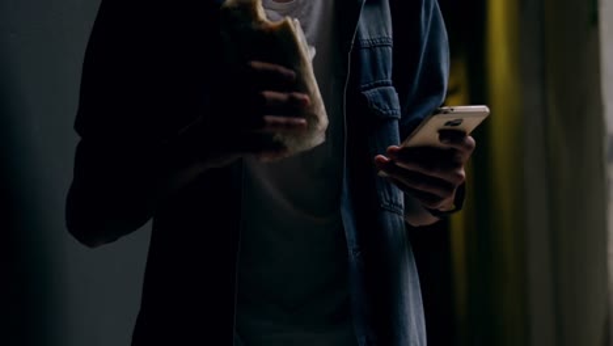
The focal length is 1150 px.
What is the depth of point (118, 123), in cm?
132.0
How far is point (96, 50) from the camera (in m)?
1.35
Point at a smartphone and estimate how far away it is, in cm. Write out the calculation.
Pixel: (445, 122)
Edge pixels: (401, 144), (487, 108)
Apparent span = sqrt((487 - 401)**2 + (144 - 108)**2) = 93 px
Physical span ~ 10.5 cm
Distance = focal length * physical span / apparent span = 1150 * 10.5 / 93 = 129.8 cm
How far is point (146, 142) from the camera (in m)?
1.31
